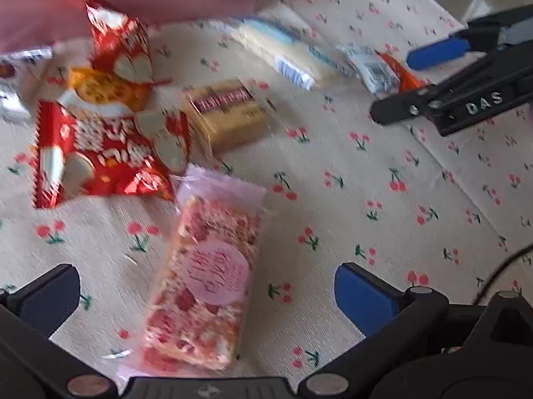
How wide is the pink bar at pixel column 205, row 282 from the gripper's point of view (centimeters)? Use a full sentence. The real width of the pink bar at pixel column 205, row 282 is roughly 3.6 centimeters.
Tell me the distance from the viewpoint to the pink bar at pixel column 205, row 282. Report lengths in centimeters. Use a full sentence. In camera coordinates, the pink bar at pixel column 205, row 282 has a depth of 15.2 centimeters.
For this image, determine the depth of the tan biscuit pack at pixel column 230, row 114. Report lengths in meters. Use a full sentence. In camera coordinates, the tan biscuit pack at pixel column 230, row 114 has a depth of 0.213 meters.
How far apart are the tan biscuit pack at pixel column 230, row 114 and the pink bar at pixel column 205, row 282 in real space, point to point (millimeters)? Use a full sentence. The estimated distance from the pink bar at pixel column 205, row 282 to the tan biscuit pack at pixel column 230, row 114 is 97 millimeters.
